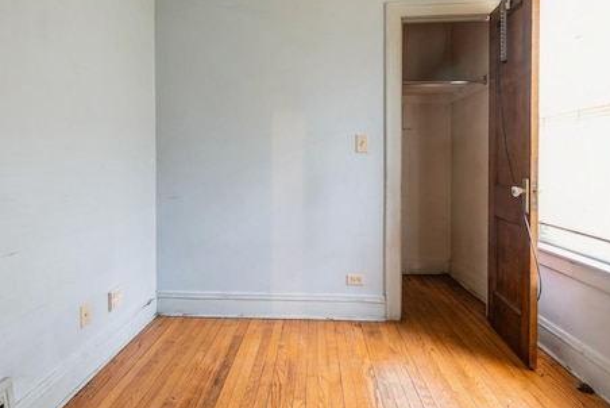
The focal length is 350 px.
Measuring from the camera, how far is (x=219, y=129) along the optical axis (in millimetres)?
2483

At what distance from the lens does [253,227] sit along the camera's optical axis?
8.35 ft

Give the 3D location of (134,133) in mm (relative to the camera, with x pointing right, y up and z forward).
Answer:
(-1116, 464, 2204)

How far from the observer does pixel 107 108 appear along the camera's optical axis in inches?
74.2

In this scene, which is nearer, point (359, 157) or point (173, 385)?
point (173, 385)

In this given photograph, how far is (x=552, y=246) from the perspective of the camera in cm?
221

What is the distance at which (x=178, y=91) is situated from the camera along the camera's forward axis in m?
2.46

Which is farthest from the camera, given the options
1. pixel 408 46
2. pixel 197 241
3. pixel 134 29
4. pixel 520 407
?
pixel 408 46

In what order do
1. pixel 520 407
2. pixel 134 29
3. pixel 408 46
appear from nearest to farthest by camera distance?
1. pixel 520 407
2. pixel 134 29
3. pixel 408 46

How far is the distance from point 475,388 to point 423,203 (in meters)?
2.10

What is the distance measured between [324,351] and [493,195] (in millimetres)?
1493

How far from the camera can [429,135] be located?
363 centimetres

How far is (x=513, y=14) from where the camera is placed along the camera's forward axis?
2.10m

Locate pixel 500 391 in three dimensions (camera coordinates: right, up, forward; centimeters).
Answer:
(93, -89, 181)

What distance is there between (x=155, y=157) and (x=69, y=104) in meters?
0.92

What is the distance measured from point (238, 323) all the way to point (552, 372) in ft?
6.01

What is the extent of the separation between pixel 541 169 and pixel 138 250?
2669mm

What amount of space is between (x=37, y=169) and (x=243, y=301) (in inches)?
62.9

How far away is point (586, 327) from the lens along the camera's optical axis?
1.92m

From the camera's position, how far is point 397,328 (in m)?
2.47

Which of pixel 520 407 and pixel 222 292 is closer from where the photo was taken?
pixel 520 407

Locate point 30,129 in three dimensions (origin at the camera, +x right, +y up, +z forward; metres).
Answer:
(-1.12, 0.31, 1.35)

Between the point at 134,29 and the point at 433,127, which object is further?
the point at 433,127
